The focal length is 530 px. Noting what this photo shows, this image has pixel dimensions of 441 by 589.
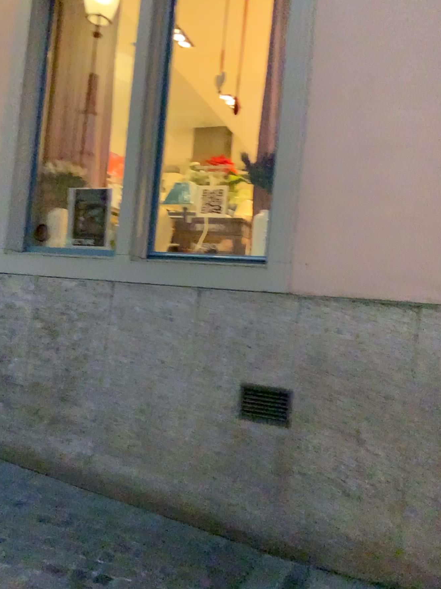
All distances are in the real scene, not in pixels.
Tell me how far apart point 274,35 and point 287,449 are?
8.99 ft

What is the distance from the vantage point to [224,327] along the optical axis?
10.1 ft

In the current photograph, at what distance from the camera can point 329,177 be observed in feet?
9.67

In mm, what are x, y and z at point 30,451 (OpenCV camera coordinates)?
(-1262, 1045, 3485)

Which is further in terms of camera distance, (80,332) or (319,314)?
(80,332)

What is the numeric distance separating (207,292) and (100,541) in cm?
145

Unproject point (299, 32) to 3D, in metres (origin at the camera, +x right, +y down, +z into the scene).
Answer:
(0.46, -1.52, 3.08)

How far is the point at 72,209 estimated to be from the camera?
3.80 meters

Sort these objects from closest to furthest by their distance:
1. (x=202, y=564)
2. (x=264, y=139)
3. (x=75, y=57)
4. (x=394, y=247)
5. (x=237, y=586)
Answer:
(x=237, y=586)
(x=202, y=564)
(x=394, y=247)
(x=264, y=139)
(x=75, y=57)

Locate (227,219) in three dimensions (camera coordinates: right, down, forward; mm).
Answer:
(56, -594, 4201)

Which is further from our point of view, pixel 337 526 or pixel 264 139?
pixel 264 139

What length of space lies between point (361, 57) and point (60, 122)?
242 cm

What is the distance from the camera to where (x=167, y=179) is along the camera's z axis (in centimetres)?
412

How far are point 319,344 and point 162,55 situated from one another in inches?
87.4

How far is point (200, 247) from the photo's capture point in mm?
3651

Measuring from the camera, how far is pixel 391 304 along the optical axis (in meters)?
2.77

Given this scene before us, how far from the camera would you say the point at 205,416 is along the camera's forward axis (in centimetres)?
307

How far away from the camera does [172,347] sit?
3.19 metres

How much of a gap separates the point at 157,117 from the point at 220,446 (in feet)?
7.14

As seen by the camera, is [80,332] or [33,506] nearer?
[33,506]

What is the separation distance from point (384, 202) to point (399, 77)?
68 centimetres

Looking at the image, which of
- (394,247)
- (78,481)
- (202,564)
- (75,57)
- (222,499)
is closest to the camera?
(202,564)

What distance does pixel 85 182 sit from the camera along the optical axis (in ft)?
13.6
